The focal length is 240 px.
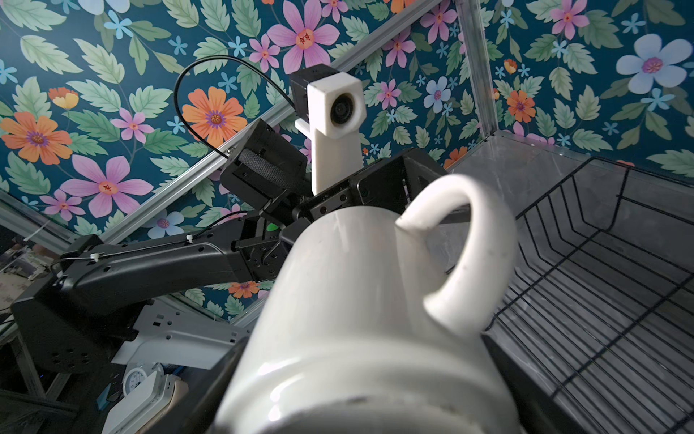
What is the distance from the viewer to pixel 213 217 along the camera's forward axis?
0.636 m

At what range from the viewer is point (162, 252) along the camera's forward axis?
266 mm

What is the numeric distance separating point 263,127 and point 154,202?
499 millimetres

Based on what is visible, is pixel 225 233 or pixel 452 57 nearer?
pixel 225 233

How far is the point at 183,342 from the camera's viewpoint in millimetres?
340

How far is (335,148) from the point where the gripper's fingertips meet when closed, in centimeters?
12.7

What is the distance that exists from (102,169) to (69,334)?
414 mm

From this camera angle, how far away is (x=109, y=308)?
0.878 ft

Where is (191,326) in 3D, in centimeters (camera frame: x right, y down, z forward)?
(-24.7, 15.8, 35.9)

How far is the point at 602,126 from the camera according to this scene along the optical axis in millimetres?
480

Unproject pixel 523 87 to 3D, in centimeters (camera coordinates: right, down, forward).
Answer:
(39.9, -27.8, 58.7)

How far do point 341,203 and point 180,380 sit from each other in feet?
2.543

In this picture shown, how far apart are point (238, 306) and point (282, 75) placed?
63.4 centimetres

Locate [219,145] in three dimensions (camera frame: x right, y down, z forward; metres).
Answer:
(-0.323, -0.142, 0.565)

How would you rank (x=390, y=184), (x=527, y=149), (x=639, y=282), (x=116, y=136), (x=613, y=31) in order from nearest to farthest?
(x=390, y=184), (x=639, y=282), (x=613, y=31), (x=116, y=136), (x=527, y=149)

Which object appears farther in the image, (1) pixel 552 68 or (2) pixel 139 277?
(1) pixel 552 68

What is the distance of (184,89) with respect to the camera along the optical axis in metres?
0.501

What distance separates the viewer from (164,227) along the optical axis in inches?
24.05

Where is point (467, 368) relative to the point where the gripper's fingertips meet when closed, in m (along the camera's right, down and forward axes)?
(0.025, -0.017, -0.039)

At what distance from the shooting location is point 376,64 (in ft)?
1.941

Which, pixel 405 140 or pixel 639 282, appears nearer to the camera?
pixel 639 282

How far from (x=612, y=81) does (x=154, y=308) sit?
2.644 ft

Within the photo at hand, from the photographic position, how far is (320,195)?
0.638 feet

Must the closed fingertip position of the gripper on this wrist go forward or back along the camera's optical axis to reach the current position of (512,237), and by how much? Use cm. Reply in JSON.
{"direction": "back", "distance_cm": 3.1}

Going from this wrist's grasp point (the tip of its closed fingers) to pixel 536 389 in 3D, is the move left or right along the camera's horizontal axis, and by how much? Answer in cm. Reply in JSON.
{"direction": "right", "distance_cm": 4.8}

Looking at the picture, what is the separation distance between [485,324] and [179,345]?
420mm

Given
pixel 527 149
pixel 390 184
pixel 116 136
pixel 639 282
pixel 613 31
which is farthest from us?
pixel 527 149
